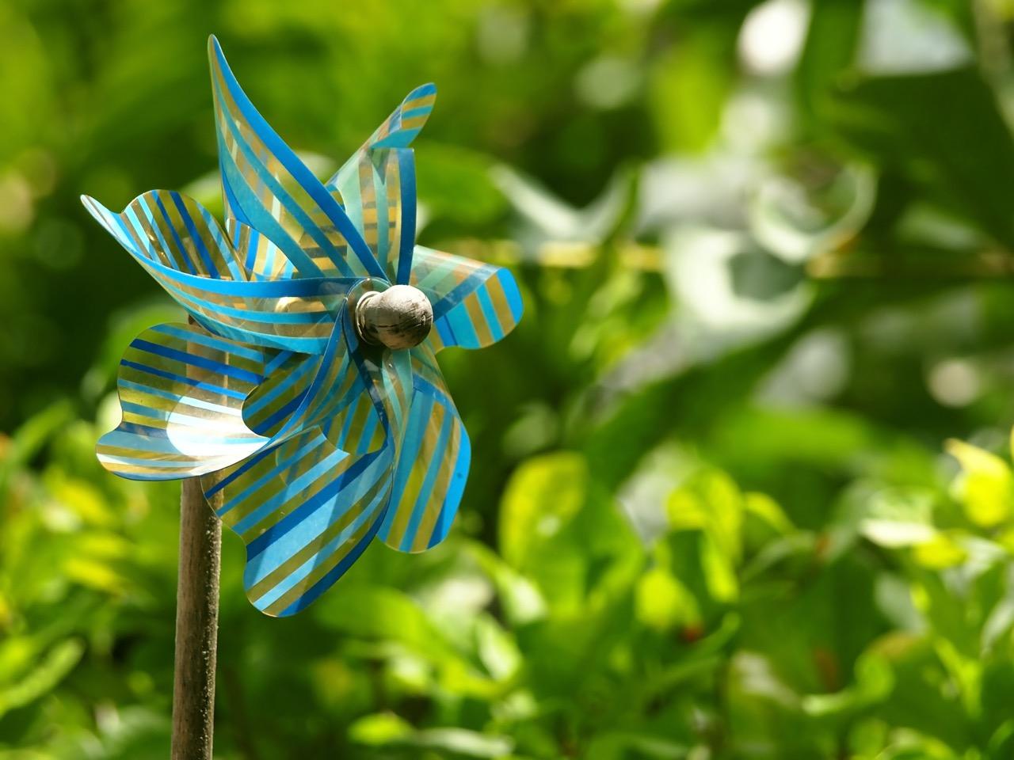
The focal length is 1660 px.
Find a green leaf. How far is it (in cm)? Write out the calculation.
Position in the image: (539, 503)
Opposite edges: (505, 558), (573, 452)
Size in the image = sqrt((573 - 505)^2 + (558 - 452)^2) = 126 px
Physical size ≈ 6.3 cm
Depth = focal length * physical size / size in the image = 1660 * 6.3 / 126 = 83.0 cm
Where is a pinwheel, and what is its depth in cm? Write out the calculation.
Position in the image: (305, 350)
Opposite edges: (212, 38), (318, 593)
Size in the image = sqrt((318 - 212)^2 + (593 - 38)^2) = 565 px
Physical size ≈ 21.2 cm
Depth = focal length * physical size / size in the image = 1660 * 21.2 / 565 = 62.3 cm
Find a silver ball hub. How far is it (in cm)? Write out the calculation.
Position in the image: (394, 317)
Opposite edges: (355, 317), (432, 315)
Size in the image = sqrt((432 - 355)^2 + (317 - 315)^2) = 77 px
Physical size ≈ 2.8 cm
Depth = focal length * physical size / size in the image = 1660 * 2.8 / 77 = 60.4 cm
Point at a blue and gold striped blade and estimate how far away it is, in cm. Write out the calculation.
Position in the image: (319, 488)
Opposite edges: (250, 601), (401, 351)
Size in the image = sqrt((401 - 250)^2 + (601 - 351)^2) = 292 px
Physical size ≈ 10.9 cm
Depth = focal length * physical size / size in the image = 1660 * 10.9 / 292 = 62.0 cm
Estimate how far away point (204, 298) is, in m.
0.589
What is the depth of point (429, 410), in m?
0.667
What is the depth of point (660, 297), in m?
1.062
